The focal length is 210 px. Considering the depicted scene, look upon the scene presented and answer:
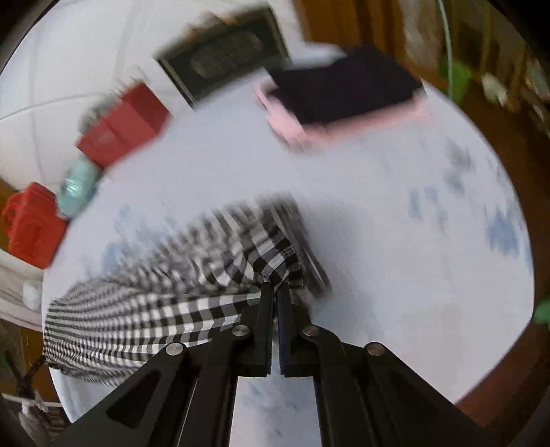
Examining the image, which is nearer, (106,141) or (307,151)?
(307,151)

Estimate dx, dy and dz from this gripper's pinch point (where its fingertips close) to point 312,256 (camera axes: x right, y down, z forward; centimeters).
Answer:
(3.9, -1.0, 8.3)

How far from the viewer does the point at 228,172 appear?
0.295m

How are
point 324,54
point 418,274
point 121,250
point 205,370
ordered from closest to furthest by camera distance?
point 205,370 → point 418,274 → point 121,250 → point 324,54

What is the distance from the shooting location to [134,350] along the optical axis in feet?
0.663

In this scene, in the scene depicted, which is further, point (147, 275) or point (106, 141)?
point (106, 141)

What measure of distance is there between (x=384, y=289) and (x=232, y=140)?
0.308m

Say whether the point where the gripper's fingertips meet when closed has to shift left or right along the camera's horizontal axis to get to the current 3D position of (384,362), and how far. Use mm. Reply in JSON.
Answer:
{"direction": "right", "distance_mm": 37}

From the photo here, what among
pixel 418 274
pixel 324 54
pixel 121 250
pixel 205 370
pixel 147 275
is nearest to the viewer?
pixel 205 370

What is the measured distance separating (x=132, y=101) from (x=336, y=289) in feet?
1.784

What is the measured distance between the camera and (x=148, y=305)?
0.728 feet

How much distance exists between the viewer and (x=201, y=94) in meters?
0.403

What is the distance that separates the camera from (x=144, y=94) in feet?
1.216

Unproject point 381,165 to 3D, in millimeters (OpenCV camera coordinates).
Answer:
(133, -80, 226)

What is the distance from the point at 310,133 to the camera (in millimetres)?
247

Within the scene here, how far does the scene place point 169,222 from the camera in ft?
0.966

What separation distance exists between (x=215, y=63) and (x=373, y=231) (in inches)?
18.29

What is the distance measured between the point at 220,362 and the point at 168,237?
266 millimetres

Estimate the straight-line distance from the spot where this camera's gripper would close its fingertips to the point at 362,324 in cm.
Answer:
10.6

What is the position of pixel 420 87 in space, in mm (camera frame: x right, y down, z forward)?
(224, -219, 205)

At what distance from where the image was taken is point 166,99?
535mm

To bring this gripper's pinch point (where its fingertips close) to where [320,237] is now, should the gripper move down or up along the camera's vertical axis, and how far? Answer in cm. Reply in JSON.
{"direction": "up", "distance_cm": 3.0}

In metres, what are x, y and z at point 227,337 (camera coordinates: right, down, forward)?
(-0.018, 0.040, 0.071)

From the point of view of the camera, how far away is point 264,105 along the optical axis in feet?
0.996

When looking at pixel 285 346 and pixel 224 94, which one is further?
pixel 224 94

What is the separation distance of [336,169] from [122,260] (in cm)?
37.3

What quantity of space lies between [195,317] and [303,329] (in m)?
0.157
